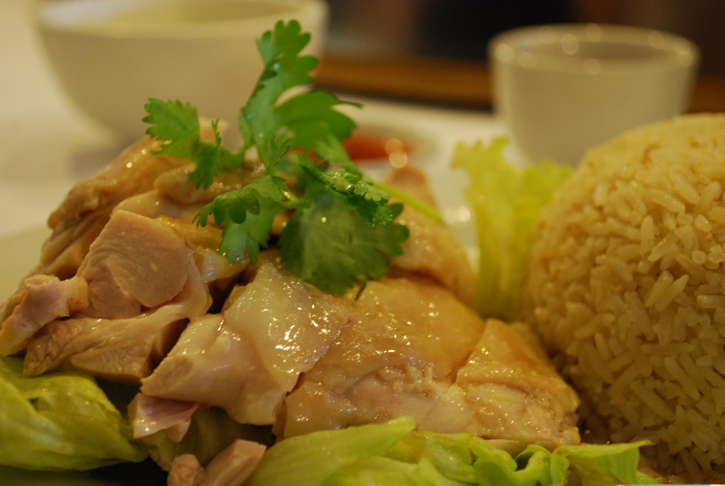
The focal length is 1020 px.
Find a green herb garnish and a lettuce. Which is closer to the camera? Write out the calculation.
Green herb garnish: pixel (324, 179), depth ≈ 22.0 cm
Lettuce: pixel (504, 218), depth ≈ 30.1 cm
Compare the depths: 22.0 < 30.1
Closer: green herb garnish
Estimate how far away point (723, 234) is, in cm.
22.4
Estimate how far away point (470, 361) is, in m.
0.222
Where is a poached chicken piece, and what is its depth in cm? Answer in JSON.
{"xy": [251, 346], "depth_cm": 20.6}
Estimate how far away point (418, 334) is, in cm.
21.9
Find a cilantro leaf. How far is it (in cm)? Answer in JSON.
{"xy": [275, 84], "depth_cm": 23.9}
